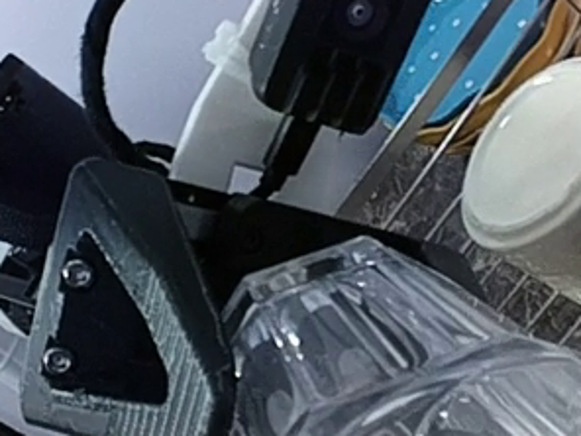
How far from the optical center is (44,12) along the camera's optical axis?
67.6 cm

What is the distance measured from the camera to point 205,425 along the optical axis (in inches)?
3.61

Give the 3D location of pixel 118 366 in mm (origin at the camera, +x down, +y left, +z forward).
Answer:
(40, 45, 172)

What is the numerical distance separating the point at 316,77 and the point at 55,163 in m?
0.109

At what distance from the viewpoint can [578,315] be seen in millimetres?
357

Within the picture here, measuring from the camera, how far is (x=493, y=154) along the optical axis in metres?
0.316

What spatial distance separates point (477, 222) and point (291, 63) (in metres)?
0.159

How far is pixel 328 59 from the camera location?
0.567ft

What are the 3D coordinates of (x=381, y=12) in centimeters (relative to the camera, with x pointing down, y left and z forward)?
(-5.4, -2.4, 17.1)

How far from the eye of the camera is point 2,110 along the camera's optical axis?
21.9 centimetres

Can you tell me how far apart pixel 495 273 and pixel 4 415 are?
2.231ft

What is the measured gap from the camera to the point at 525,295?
0.405 meters

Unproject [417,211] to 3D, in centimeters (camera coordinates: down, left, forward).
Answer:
(-0.6, -10.9, 57.5)

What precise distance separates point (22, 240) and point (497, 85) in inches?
13.71

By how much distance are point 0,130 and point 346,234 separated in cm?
12.7

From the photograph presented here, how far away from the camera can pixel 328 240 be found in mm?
180

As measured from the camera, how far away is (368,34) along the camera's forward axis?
17.3 cm
